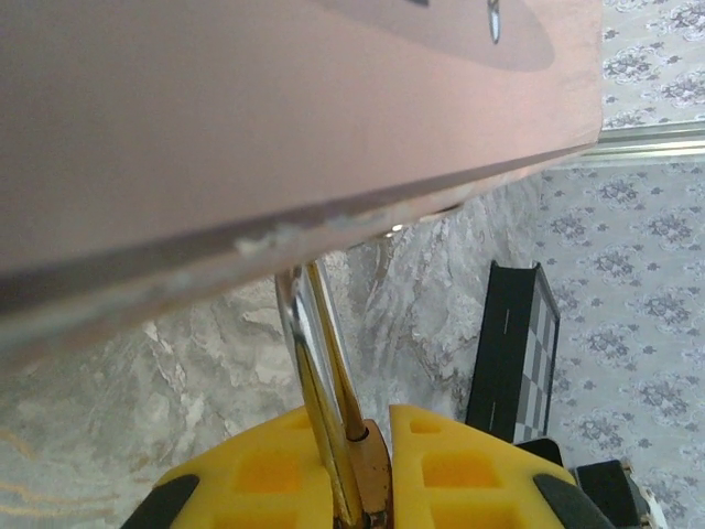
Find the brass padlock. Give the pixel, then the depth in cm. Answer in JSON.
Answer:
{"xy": [372, 475], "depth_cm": 7.6}

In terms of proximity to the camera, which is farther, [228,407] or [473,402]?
[473,402]

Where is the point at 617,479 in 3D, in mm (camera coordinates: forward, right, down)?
(164, 99, 82)

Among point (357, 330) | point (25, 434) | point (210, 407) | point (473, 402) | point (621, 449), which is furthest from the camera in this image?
point (621, 449)

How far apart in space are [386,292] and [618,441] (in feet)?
1.58

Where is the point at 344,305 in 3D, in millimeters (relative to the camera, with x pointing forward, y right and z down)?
(198, -6, 18)

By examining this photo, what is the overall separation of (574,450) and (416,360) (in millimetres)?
416

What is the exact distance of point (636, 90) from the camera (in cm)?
56.9

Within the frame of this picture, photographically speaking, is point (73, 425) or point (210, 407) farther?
point (210, 407)

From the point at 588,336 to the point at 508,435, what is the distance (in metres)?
0.32

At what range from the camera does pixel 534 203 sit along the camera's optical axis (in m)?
0.57

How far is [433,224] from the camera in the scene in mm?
282

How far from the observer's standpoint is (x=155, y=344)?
0.390ft

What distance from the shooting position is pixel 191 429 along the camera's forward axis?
0.13 metres

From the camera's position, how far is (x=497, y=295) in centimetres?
39.1

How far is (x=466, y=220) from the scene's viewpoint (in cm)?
33.9

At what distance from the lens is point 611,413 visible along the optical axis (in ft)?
1.80

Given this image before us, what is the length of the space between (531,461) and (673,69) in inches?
25.42

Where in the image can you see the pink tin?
(275,121)
